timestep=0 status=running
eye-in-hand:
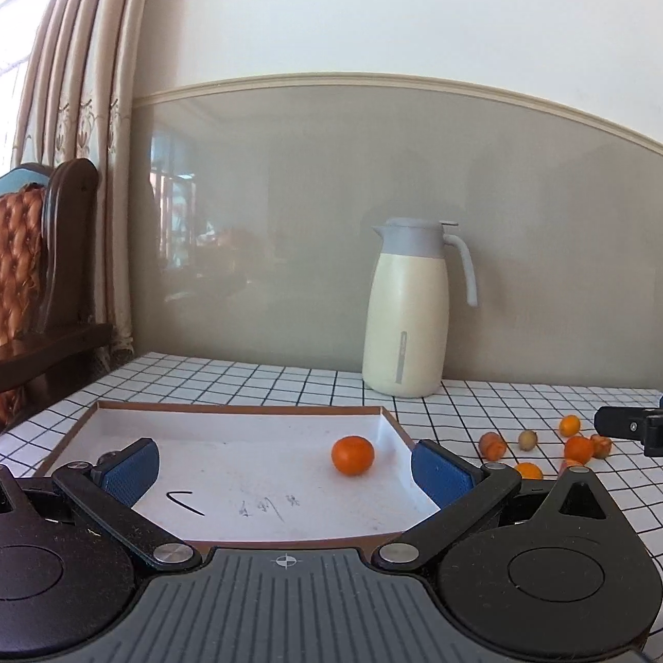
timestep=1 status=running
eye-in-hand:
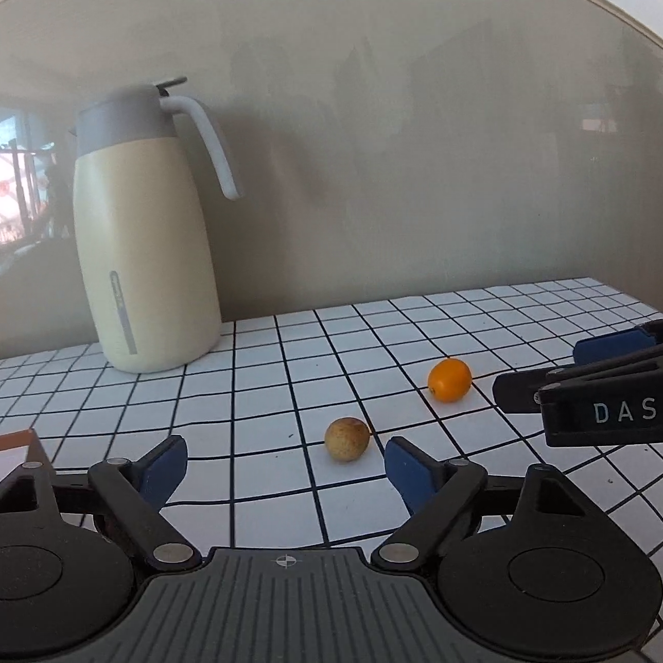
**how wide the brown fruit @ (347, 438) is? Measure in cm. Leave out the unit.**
2.8

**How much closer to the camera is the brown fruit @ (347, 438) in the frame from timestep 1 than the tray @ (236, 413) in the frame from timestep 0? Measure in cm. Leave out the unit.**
20.0

